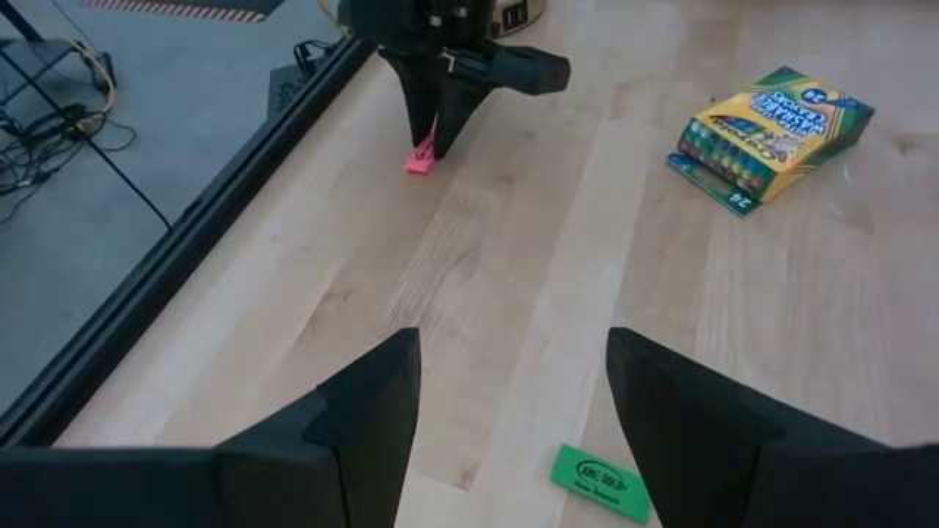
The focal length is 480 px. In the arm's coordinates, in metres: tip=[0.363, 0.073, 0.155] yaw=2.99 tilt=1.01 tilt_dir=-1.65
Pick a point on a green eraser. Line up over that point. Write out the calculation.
Green eraser: pixel (602, 484)
Where the gripper would land: (533, 503)
Gap right in the image ≈ 0.033 m
Gap up in the image ≈ 0.006 m
Image right, in the arm's axes = (cos(yaw), sin(yaw)) = (cos(2.99), sin(2.99)) = (-0.989, 0.151)
Image up, in the arm's axes = (-sin(yaw), cos(yaw)) = (-0.151, -0.989)
Move = gap right × image right + gap up × image up = 0.033 × (-0.989, 0.151) + 0.006 × (-0.151, -0.989) = (-0.034, -0.001) m
New position = tip + move = (0.363, 0.073) + (-0.034, -0.001) = (0.329, 0.072) m
Distance to move = √((-0.034)² + (-0.001)²) = 0.034 m
Lined up to begin with (within 0.02 m)? 0.034 ≥ 0.02, so no
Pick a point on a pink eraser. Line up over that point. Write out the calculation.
Pink eraser: pixel (421, 159)
Where the gripper would land: (533, 503)
Gap right in the image ≈ -0.070 m
Gap up in the image ≈ 0.254 m
Image right, in the arm's axes = (cos(yaw), sin(yaw)) = (cos(2.99), sin(2.99)) = (-0.989, 0.151)
Image up, in the arm's axes = (-sin(yaw), cos(yaw)) = (-0.151, -0.989)
Move = gap right × image right + gap up × image up = -0.070 × (-0.989, 0.151) + 0.254 × (-0.151, -0.989) = (0.031, -0.262) m
New position = tip + move = (0.363, 0.073) + (0.031, -0.262) = (0.394, -0.189) m
Distance to move = √(0.031² + (-0.262)²) = 0.264 m
Lined up to begin with (within 0.02 m)? 0.264 ≥ 0.02, so no
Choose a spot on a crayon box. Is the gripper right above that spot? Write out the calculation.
Crayon box: pixel (773, 135)
Where the gripper would land: (533, 503)
Gap right in the image ≈ 0.180 m
Gap up in the image ≈ 0.216 m
Image right, in the arm's axes = (cos(yaw), sin(yaw)) = (cos(2.99), sin(2.99)) = (-0.989, 0.151)
Image up, in the arm's axes = (-sin(yaw), cos(yaw)) = (-0.151, -0.989)
Move = gap right × image right + gap up × image up = 0.180 × (-0.989, 0.151) + 0.216 × (-0.151, -0.989) = (-0.211, -0.186) m
New position = tip + move = (0.363, 0.073) + (-0.211, -0.186) = (0.152, -0.113) m
Distance to move = √((-0.211)² + (-0.186)²) = 0.281 m
Lined up (within 0.02 m)? 0.281 ≥ 0.02, so no
